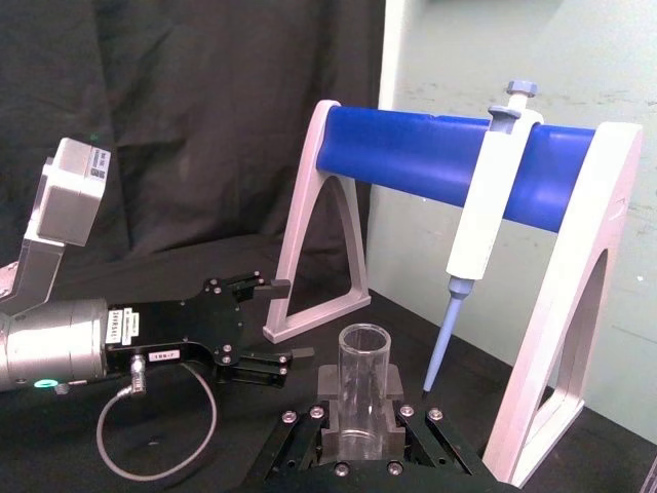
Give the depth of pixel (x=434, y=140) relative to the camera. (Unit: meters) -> 0.341
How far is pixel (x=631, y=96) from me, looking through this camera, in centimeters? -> 56.0
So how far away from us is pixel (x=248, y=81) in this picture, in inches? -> 27.9
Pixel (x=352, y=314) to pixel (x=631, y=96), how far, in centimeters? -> 49.6
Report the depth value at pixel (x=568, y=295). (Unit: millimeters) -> 255
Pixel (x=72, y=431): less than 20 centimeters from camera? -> No.
